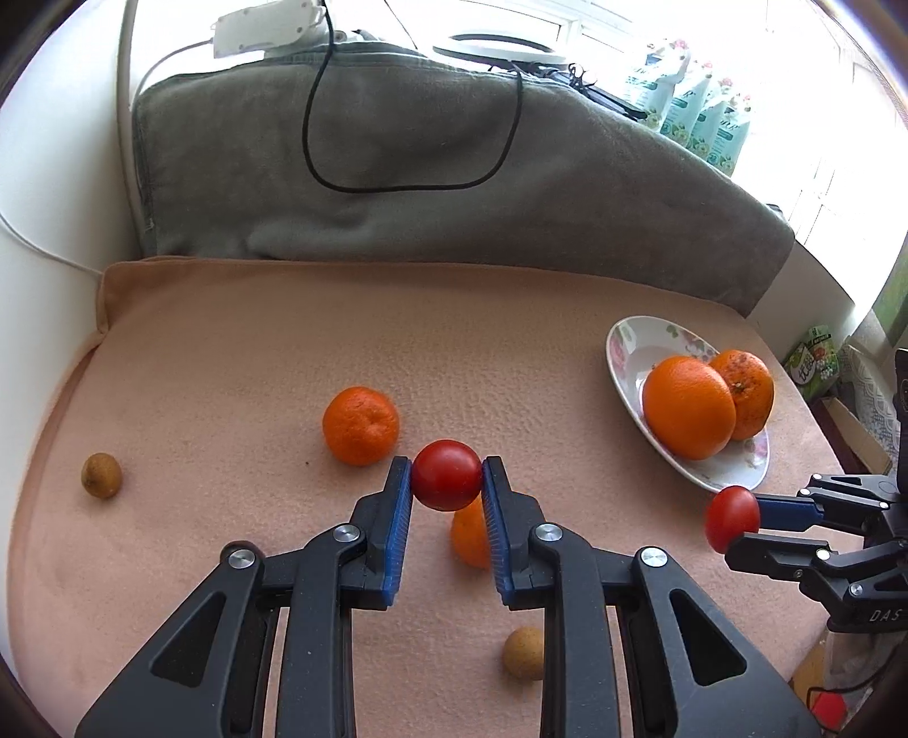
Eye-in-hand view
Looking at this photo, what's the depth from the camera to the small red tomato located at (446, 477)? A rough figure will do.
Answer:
Estimated at 11 centimeters.
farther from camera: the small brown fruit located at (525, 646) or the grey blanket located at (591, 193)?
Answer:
The grey blanket is farther.
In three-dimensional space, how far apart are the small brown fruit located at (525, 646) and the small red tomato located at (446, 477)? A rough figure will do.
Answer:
approx 9 centimeters
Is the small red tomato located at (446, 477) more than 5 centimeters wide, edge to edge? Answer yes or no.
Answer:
No.
